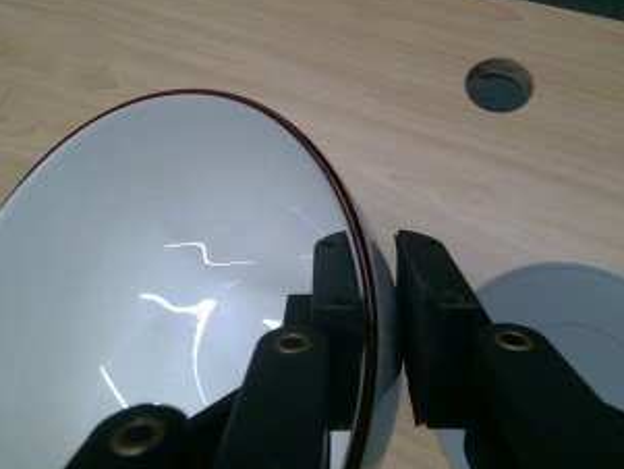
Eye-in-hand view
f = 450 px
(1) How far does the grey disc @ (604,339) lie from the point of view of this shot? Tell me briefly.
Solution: Looking through the camera, the grey disc @ (604,339) is about 10.1 inches away.
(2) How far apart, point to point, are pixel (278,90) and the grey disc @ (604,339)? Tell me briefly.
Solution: The estimated distance from the grey disc @ (604,339) to pixel (278,90) is 11.3 inches.
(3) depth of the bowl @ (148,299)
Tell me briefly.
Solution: The camera sees the bowl @ (148,299) at a depth of 7.2 inches.
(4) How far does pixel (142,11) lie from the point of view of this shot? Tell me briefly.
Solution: From the lens, pixel (142,11) is about 16.4 inches away.
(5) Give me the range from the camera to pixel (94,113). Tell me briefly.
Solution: Looking through the camera, pixel (94,113) is about 15.1 inches away.
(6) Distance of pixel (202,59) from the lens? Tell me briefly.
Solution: Relative to the camera, pixel (202,59) sits at a depth of 15.2 inches.
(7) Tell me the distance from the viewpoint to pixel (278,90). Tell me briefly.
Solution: Pixel (278,90) has a depth from the camera of 14.2 inches.
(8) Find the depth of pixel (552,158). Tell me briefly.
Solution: Pixel (552,158) is at a depth of 12.0 inches.
